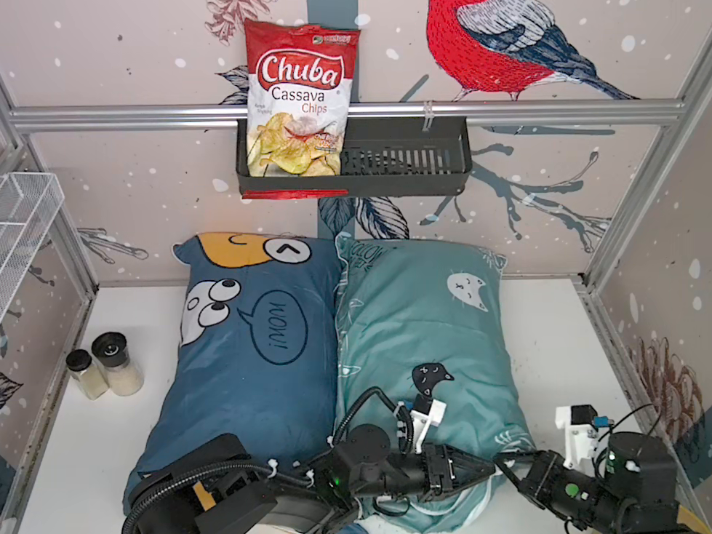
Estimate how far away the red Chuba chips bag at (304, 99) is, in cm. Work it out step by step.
Actual span ≈ 23.0 cm
Edge pixels: (304, 24), (304, 174)
Span in pixels = 174 - 24 = 150 px
Focal length ≈ 530 px
Distance from the camera = focal length × actual span / span in pixels = 530 × 23.0 / 150 = 81.3 cm
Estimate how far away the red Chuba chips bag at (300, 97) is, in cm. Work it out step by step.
Actual span ≈ 16.7 cm
Edge pixels: (249, 97), (350, 97)
Span in pixels = 350 - 249 = 101 px
Distance from the camera = focal length × actual span / span in pixels = 530 × 16.7 / 101 = 87.6 cm
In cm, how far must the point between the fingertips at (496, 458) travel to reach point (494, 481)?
3.4
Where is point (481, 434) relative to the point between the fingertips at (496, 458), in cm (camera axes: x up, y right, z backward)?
1.6, 0.6, -9.0
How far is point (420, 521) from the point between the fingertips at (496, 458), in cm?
17.1
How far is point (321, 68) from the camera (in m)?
0.842
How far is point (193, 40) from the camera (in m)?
0.883
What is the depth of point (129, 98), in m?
0.938
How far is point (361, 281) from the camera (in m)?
1.046
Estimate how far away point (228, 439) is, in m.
0.544
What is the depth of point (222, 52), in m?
0.893
